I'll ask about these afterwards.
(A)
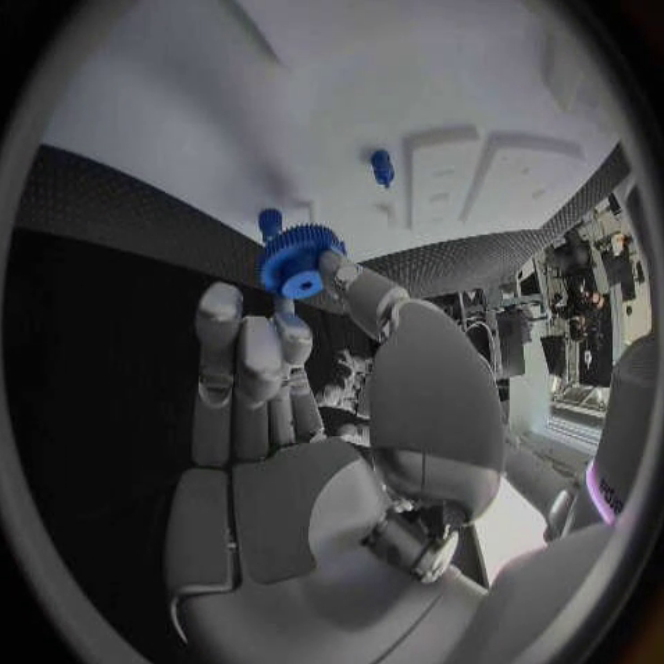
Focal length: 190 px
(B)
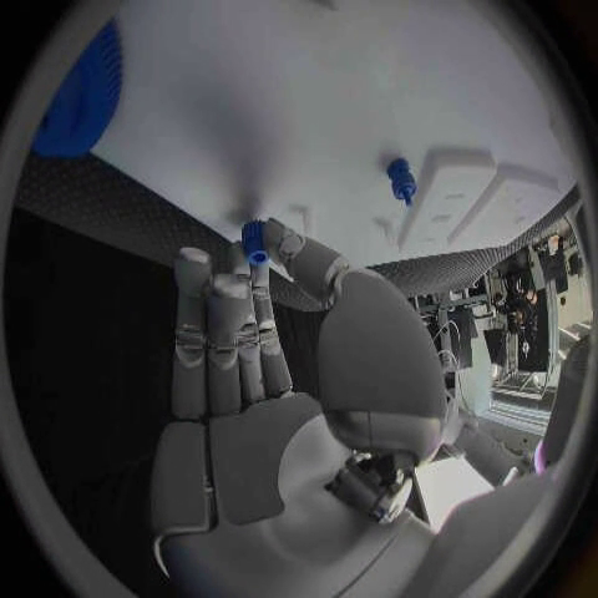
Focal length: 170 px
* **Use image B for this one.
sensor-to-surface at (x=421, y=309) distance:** 106.3 centimetres
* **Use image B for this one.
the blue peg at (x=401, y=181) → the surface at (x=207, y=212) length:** 12.6 centimetres
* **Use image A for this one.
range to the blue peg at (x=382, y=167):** 10.2 centimetres
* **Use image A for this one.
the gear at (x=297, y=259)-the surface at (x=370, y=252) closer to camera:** the gear at (x=297, y=259)
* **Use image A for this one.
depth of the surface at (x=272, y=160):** 9.9 centimetres
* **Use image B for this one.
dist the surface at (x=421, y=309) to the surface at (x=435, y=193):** 132.2 centimetres
